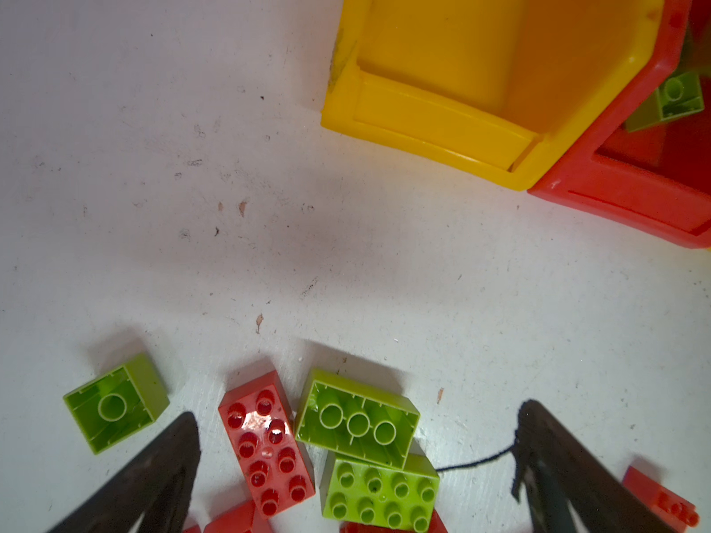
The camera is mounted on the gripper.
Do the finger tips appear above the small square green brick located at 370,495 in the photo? yes
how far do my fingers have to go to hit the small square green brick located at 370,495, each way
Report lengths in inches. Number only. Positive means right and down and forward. 0.9, 3.9, 1.3
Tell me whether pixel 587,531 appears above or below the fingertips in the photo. below
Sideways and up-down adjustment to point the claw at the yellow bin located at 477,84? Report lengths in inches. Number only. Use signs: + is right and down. 3.7, -3.8
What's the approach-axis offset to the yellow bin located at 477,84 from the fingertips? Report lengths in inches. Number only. 6.0
